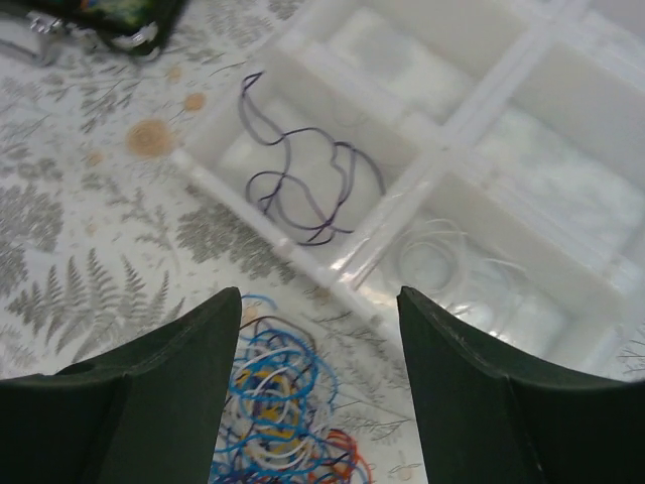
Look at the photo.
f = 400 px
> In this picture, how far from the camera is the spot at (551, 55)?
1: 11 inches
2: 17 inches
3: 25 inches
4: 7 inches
1
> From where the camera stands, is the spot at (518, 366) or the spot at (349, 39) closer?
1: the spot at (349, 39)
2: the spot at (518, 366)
2
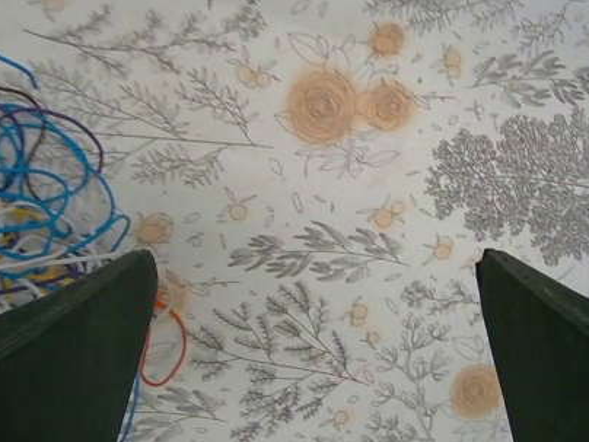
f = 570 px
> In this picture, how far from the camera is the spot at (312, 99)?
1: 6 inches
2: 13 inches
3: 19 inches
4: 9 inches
2
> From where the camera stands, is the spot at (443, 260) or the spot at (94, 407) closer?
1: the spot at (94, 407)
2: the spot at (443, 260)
1
